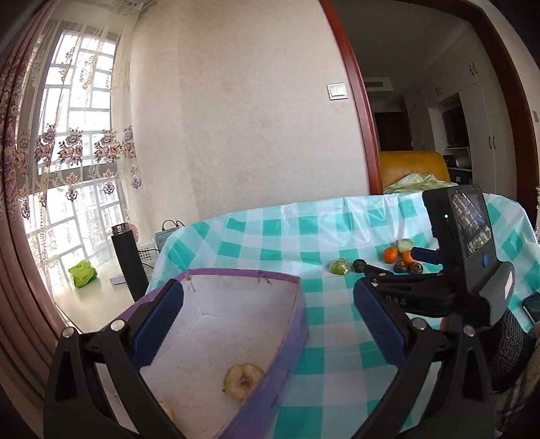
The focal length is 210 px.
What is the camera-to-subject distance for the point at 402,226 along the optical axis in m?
0.540

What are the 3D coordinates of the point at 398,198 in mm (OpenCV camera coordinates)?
(410, -77, 566)

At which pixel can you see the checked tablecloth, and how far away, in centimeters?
[338, 338], 30.2 centimeters

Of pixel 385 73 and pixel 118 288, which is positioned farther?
pixel 385 73

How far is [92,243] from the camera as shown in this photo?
0.900 m

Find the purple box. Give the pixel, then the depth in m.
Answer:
(290, 324), 0.211 m

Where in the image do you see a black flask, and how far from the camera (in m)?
(130, 267), 0.443 m

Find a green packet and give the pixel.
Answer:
(81, 274)

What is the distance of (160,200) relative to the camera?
98.0 centimetres

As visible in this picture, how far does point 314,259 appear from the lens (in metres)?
0.571

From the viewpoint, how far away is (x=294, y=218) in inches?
25.34

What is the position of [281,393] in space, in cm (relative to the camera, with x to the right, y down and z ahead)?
(1.6, 21.5, 19.6)

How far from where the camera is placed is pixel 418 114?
2.687 meters

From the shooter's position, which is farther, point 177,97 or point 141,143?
point 141,143

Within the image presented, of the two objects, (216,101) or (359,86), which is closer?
(359,86)

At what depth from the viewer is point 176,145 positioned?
0.874m

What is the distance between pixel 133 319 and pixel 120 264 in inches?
19.78

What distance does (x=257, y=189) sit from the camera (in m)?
1.078

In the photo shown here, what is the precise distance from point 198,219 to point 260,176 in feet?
1.251

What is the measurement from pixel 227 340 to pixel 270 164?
33.77 inches

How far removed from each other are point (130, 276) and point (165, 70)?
1.006 m
